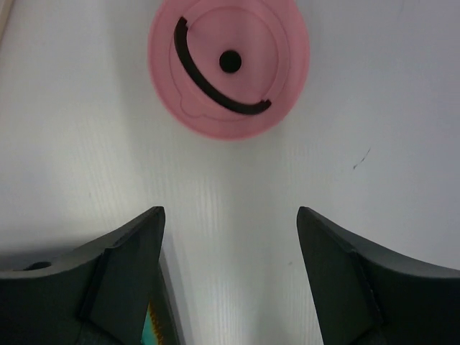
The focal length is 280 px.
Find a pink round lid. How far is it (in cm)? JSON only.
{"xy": [228, 60], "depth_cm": 21.1}
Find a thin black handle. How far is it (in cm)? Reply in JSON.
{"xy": [245, 109], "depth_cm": 22.0}
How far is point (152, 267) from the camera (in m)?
0.127
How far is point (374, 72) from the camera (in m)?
0.242
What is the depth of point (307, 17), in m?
0.222
